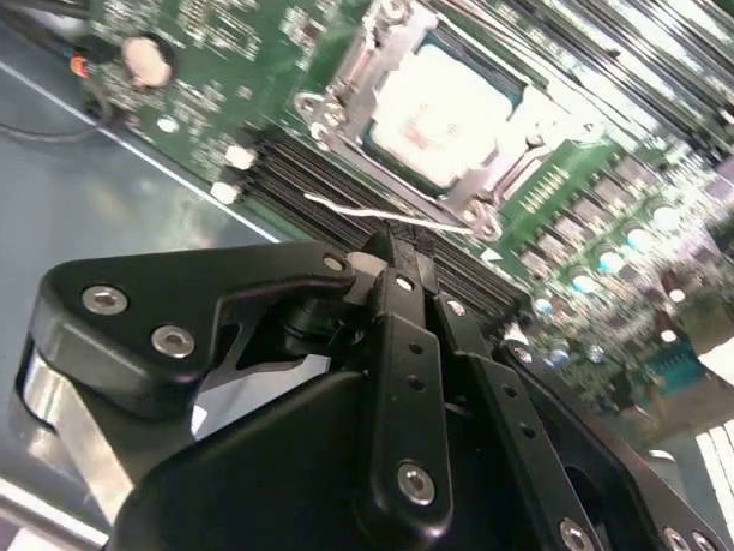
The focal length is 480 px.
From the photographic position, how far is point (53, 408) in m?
0.071

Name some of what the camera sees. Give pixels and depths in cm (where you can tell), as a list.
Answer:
- thin pale rod (381,215)
- cpu (443,108): 17.5 cm

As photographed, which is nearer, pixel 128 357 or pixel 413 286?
pixel 128 357

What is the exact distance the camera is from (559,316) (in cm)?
22.4

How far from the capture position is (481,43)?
0.537ft

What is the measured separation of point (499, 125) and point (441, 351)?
0.102 meters

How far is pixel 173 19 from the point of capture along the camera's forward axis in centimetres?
18.9

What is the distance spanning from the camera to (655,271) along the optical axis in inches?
7.84

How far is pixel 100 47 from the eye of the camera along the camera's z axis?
0.197 meters

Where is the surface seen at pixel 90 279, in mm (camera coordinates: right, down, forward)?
(-42, 1, 71)

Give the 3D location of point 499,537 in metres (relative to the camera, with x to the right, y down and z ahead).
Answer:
(0.019, 0.038, 0.068)

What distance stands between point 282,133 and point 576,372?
0.604 feet

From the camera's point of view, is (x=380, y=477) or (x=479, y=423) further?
(x=479, y=423)

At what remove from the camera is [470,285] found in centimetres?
22.5

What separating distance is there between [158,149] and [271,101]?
0.068 meters

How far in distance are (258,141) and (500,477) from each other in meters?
0.161

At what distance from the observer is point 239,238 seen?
0.222 metres

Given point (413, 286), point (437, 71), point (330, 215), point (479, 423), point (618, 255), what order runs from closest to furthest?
point (479, 423), point (413, 286), point (437, 71), point (618, 255), point (330, 215)
